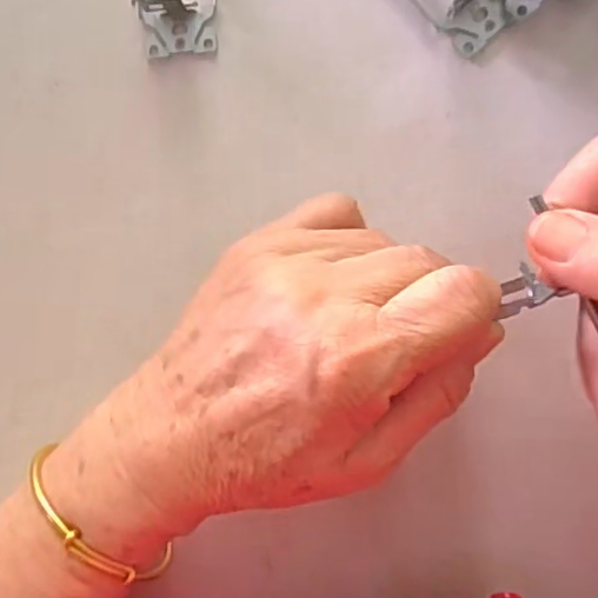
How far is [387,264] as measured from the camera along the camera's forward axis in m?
0.237

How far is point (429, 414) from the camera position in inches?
9.24

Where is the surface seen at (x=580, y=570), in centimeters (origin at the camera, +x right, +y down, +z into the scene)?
(11.7, 11.2, 31.0)

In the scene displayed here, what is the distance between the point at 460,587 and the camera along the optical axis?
12.36 inches

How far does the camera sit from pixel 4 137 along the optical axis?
30.8cm

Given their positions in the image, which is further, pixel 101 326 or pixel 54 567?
pixel 101 326

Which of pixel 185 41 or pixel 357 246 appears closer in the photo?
pixel 357 246

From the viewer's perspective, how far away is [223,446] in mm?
226

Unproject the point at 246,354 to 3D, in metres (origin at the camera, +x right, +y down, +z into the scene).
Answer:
(-0.018, 0.017, 0.222)

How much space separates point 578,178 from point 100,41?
21.3 centimetres

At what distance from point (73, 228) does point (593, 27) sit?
244mm

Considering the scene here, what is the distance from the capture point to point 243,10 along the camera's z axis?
300mm

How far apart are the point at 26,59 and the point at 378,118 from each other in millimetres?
168

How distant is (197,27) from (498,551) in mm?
266

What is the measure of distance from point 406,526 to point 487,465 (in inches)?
1.74

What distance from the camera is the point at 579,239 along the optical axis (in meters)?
0.218

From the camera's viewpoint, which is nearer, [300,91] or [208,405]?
[208,405]

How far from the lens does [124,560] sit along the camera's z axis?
0.817ft

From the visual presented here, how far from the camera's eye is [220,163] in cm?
30.5

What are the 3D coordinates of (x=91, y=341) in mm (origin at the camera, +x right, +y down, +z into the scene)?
(-97, 19, 310)

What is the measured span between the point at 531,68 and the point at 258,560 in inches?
9.75
